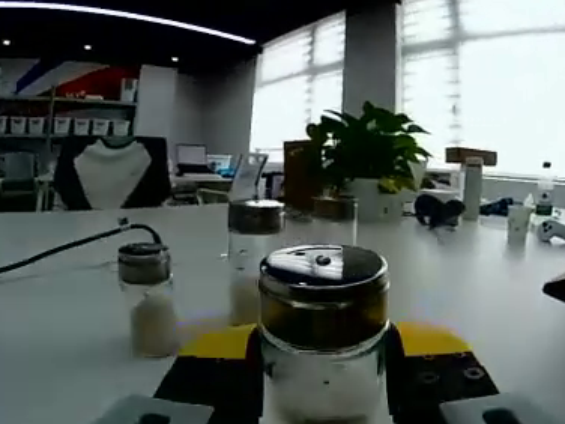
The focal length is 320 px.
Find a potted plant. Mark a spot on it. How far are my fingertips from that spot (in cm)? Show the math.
Where the fingertips would meet: at (321, 309), depth ≈ 12.4 cm
Potted plant: at (368, 152), depth ≈ 95.1 cm
Forward = object depth - fingertip depth = 95.1 - 12.4 = 82.7 cm
Right of the fingertips ≈ 12.7 cm
Down from the fingertips ≈ -15.8 cm
Total distance = √(forward² + right² + down²) = √(82.7² + 12.7² + (-15.8)²) = 85.1 cm
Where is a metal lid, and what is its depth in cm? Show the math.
Pixel: (248, 215)
Edge pixels: (229, 217), (283, 217)
Apparent span = 283 - 229 = 54 px
Actual span ≈ 4.8 cm
Distance from the camera = focal length · actual span / apparent span = 320 · 4.8 / 54 = 28.4 cm
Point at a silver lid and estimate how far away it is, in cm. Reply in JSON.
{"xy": [142, 260], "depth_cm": 19.9}
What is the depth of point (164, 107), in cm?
452.1
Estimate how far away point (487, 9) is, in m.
2.056
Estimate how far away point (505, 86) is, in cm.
202.9
